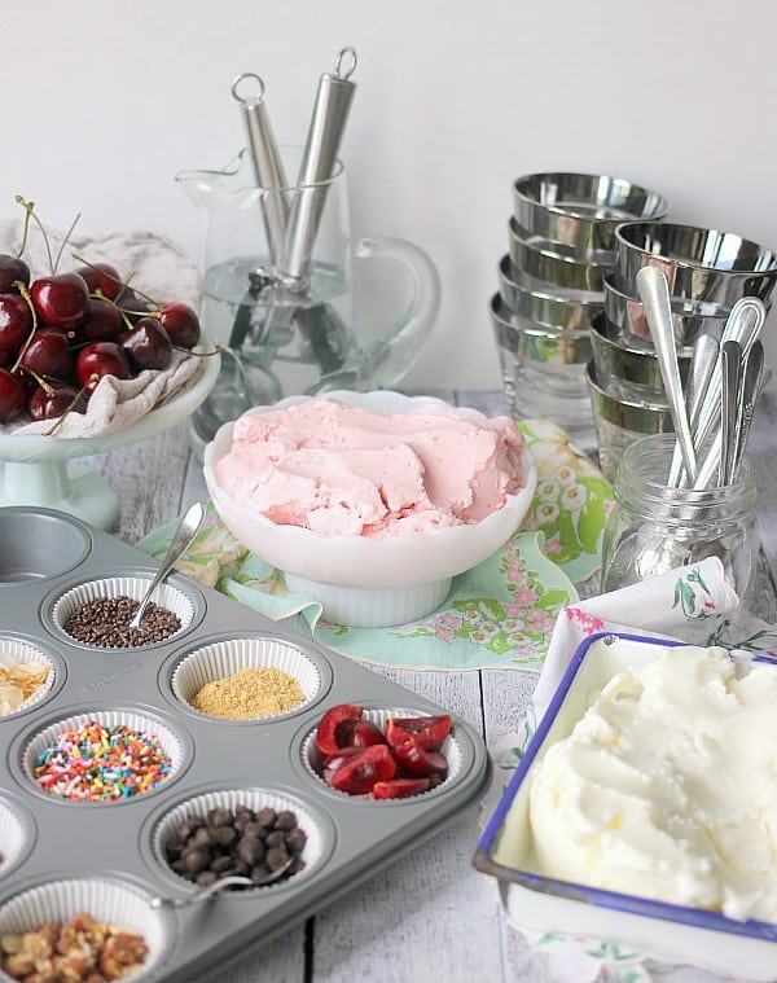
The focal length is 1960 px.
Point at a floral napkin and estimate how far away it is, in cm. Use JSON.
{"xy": [477, 598], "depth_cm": 104.3}
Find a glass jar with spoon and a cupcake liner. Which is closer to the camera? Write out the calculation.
Glass jar with spoon: pixel (677, 519), depth ≈ 97.9 cm
Cupcake liner: pixel (254, 803), depth ≈ 84.9 cm
Compare the depths: 84.9 < 97.9
Closer: cupcake liner
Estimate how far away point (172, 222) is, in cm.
125.5
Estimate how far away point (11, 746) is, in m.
0.868
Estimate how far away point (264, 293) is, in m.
1.165
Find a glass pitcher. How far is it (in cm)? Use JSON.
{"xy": [298, 303], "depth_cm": 116.6}
